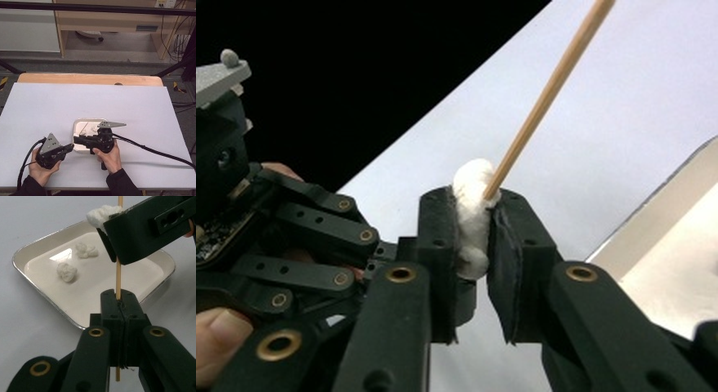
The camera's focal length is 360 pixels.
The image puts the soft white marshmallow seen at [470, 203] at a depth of 106 mm.
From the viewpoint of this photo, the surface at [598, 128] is 260 mm away.
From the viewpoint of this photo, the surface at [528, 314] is 78 mm away.
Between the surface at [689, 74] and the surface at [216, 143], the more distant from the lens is the surface at [689, 74].
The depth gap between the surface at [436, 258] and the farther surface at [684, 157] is 126 mm.
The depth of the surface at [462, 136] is 370 mm.
